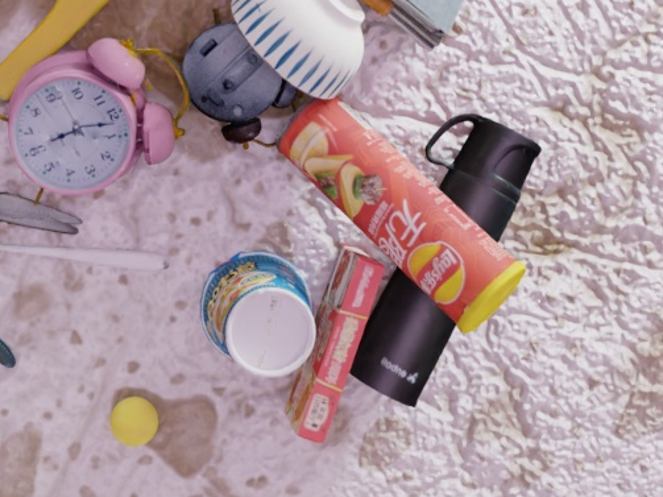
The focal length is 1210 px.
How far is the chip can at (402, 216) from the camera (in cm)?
96.8
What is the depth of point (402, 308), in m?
0.99
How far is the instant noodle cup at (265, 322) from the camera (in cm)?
98.1
